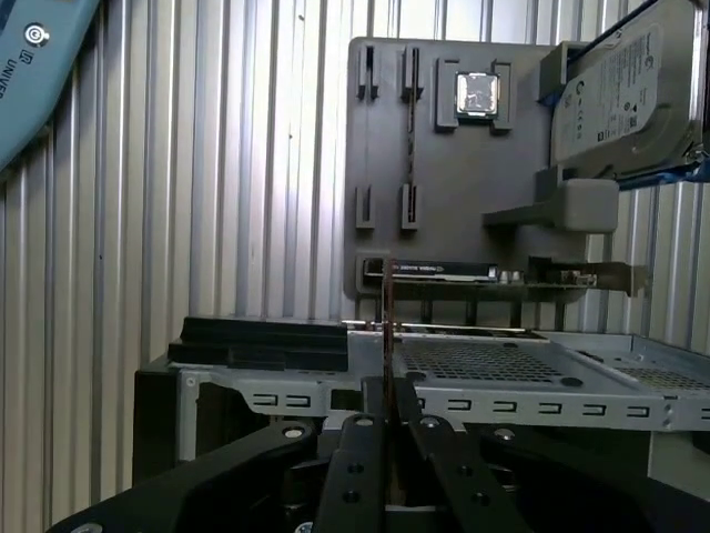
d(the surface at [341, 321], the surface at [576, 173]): 0.22 m.
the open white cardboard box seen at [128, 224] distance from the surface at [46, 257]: Not in the image.
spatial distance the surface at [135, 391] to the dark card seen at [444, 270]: 0.20 m.
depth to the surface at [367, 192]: 0.36 m.
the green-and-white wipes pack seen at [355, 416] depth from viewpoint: Can't see any green-and-white wipes pack.
